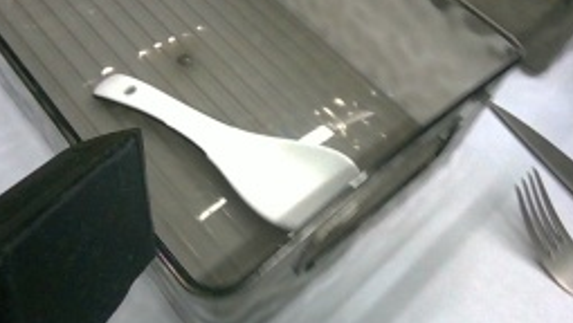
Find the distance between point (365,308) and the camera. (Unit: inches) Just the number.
7.9

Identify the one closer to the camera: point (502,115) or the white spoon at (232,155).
white spoon at (232,155)

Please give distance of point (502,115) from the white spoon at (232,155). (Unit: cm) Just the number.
15.3

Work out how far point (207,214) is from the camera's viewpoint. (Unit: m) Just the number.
0.215

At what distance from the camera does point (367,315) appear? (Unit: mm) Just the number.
199

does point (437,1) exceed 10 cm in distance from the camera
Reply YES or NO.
YES.

